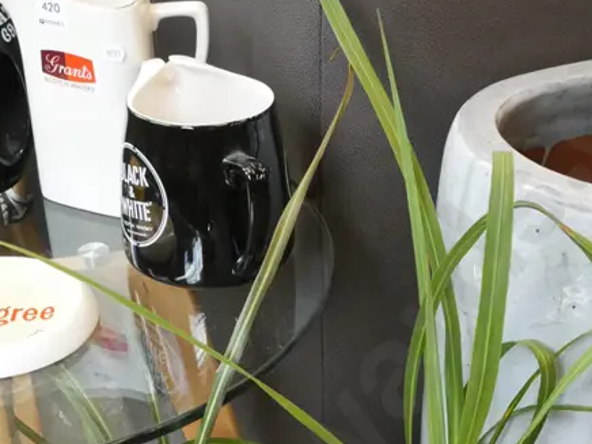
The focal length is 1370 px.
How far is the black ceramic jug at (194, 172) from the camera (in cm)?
104.1
